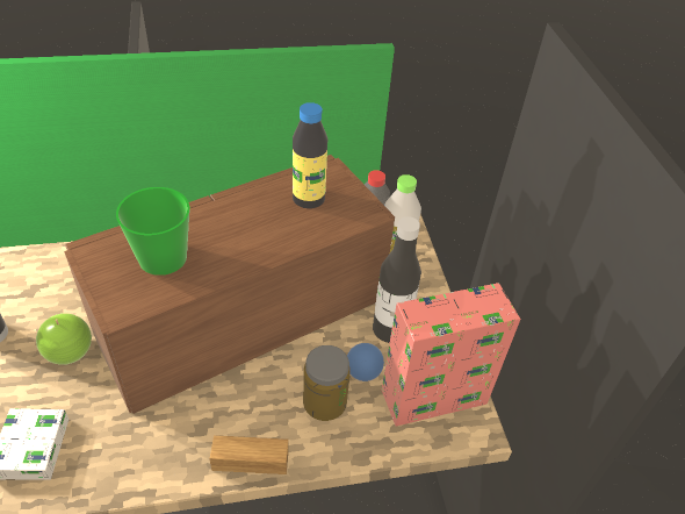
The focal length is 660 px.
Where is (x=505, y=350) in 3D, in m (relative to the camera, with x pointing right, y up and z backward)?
(0.218, -0.125, -0.884)

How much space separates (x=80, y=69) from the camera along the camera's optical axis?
129.5cm

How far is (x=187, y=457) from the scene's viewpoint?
90.0 centimetres

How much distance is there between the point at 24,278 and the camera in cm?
110.4

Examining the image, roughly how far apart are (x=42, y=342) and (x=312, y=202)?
435 millimetres

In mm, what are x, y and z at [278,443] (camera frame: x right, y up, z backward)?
(-86, -248, -883)

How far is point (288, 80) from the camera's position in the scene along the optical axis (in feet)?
4.577

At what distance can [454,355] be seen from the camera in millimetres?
854

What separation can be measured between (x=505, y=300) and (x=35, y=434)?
0.645 meters

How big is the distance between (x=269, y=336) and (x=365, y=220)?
0.743 feet

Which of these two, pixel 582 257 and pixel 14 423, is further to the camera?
pixel 582 257

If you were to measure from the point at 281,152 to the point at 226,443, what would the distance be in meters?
0.809

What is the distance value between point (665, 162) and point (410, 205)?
1.260ft

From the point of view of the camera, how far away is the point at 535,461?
4.029ft

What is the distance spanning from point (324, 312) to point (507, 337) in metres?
0.303

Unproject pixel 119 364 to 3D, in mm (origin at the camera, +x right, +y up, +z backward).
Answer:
(-288, -138, -857)

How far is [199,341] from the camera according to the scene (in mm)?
916

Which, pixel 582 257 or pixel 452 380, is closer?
pixel 452 380

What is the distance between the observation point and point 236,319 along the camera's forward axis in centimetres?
92.9

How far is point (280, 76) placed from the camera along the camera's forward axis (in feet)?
4.540
